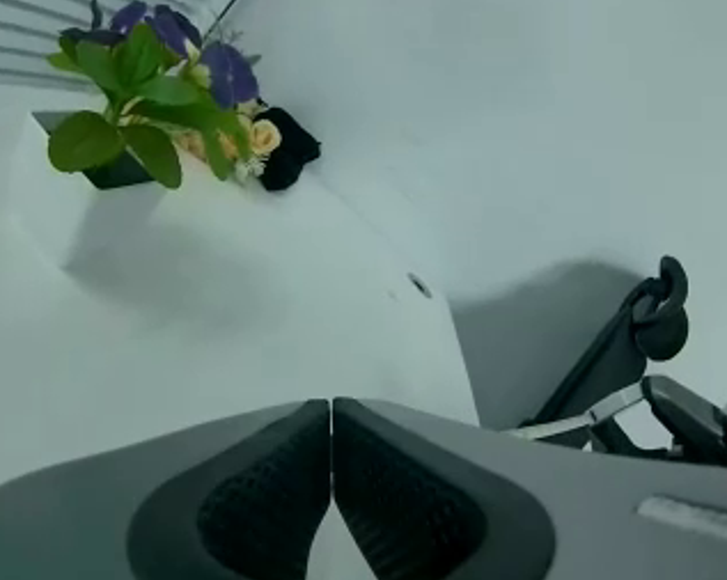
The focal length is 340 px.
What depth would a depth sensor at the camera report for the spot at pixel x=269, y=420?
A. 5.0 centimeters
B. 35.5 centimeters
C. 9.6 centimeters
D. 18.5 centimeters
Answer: C. 9.6 centimeters
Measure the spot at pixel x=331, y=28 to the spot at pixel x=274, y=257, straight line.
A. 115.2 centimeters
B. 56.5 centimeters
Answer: B. 56.5 centimeters
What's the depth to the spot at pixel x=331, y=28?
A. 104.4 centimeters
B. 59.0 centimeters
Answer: B. 59.0 centimeters
